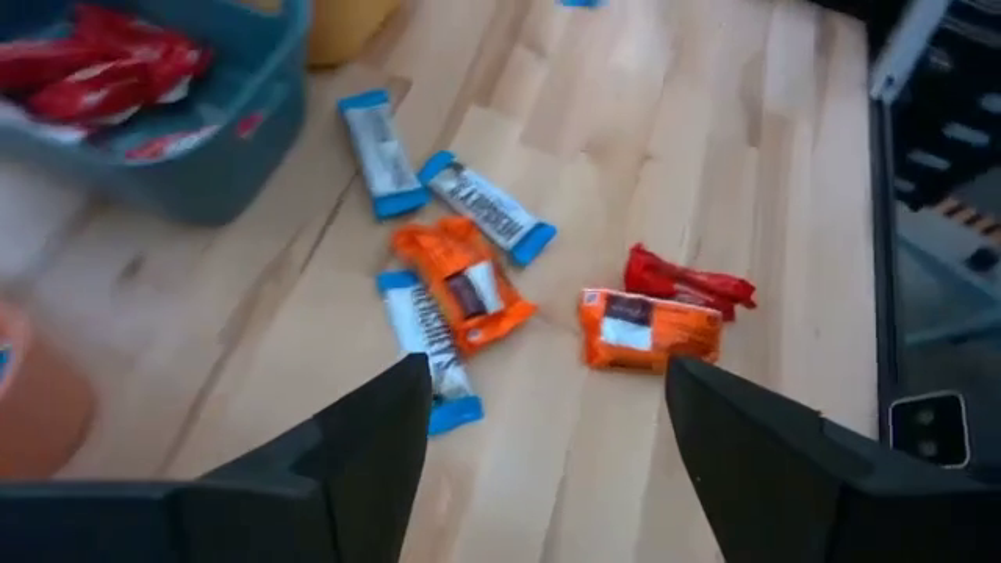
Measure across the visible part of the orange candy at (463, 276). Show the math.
Physical span ≈ 8.1 cm
Endpoints: (430, 225), (502, 336)
Apparent span = √((502 - 430)² + (336 - 225)²) = 132 px
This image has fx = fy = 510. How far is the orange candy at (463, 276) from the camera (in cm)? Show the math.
Distance from the camera = focal length × physical span / apparent span = 510 × 8.1 / 132 = 31.3 cm
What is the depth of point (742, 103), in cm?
41.6
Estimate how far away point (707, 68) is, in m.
0.429
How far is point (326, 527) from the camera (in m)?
0.058
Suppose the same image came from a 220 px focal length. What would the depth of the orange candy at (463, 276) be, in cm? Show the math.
Distance from the camera = focal length × physical span / apparent span = 220 × 8.1 / 132 = 13.5 cm
